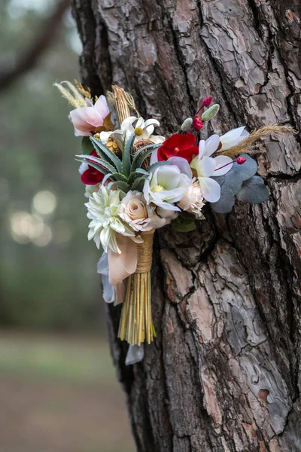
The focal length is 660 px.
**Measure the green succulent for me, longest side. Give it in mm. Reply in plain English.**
End to end, the green succulent spans about 122 millimetres.

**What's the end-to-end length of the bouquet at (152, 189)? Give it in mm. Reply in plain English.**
From one end to the other, the bouquet at (152, 189) is roughly 374 millimetres.

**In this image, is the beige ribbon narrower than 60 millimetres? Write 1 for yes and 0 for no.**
1

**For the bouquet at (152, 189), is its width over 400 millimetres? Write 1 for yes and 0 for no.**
0

